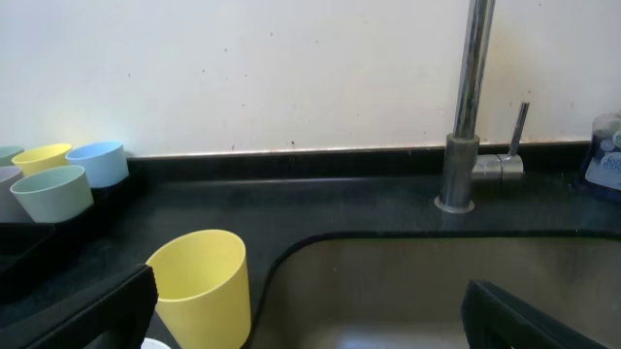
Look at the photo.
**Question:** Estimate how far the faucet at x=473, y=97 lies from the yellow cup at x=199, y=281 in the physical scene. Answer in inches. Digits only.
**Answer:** 13.2

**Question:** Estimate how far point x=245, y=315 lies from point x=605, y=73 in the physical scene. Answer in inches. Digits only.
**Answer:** 21.5

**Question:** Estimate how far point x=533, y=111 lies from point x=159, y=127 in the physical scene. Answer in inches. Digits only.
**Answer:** 22.4

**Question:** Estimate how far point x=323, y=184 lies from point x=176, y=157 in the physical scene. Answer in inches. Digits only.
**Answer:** 9.8

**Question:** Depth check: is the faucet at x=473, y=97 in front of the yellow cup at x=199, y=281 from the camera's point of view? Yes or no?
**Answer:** No

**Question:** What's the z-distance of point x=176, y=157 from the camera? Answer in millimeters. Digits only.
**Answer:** 524

